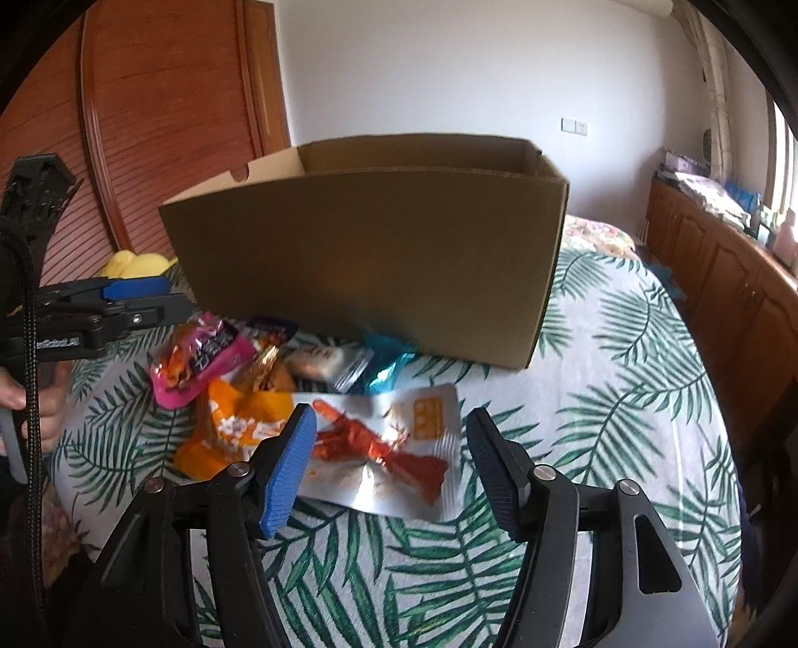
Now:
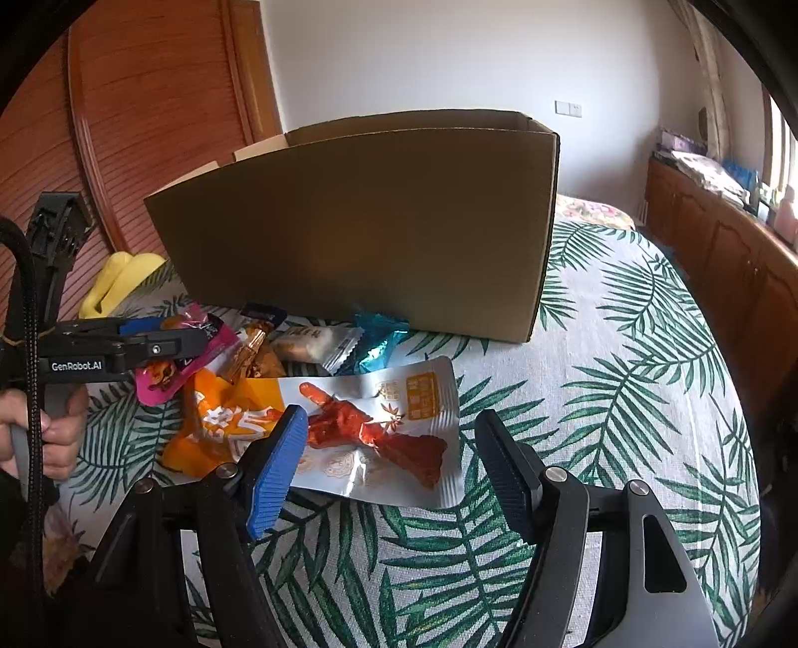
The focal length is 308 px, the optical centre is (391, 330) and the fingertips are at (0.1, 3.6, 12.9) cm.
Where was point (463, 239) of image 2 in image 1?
[472, 276]
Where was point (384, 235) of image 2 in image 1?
[397, 266]
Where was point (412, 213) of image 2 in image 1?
[425, 248]
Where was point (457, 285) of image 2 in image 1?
[463, 316]
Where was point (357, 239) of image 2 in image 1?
[371, 267]
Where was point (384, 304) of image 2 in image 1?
[392, 326]
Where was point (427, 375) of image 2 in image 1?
[433, 399]
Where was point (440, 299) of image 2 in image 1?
[446, 327]
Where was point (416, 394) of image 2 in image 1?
[422, 416]
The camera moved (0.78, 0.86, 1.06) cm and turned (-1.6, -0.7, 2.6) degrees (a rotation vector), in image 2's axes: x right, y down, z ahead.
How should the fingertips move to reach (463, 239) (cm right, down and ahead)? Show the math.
In image 1: (472, 276)
Lens distortion: too large to triangulate
Depth by eye: about 14.1 cm
Right of the camera: about 3.5 cm
Down from the camera: about -4.4 cm
From the fingertips = (right, down, depth) - fingertips = (3.5, -4.4, 14.1) - (0.1, 3.6, 12.9) = (3.4, -8.0, 1.2) cm
Would the fingertips close on that exact spot? no
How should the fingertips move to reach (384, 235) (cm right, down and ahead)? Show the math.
In image 1: (397, 266)
Lens distortion: small
Without the rotation = (397, 266) rotated by (1.6, 0.7, -2.6) degrees = (398, 257)
Parallax in y = 257 - 235 = 22 px
Pixels from centre = 257 - 330 = -73 px
Depth = (focal length * move down - pixels from centre * move ahead) / parallax = (308 * 0.86 - (-73) * 1.06) / 22 = (264.88 - (-77.38)) / 22 = 342.26 / 22 = 15.6 cm
Right of the camera = (x - centre x) * depth / focal length = (384 - 391) * 15.6 / 308 = -0.4 cm
Down from the camera = (y - centre y) * depth / focal length = (235 - 330) * 15.6 / 308 = -4.8 cm
From the fingertips = (right, down, depth) - fingertips = (-0.4, -4.8, 15.6) - (0.1, 3.6, 12.9) = (-0.5, -8.4, 2.7) cm
Would the fingertips close on that exact spot? no
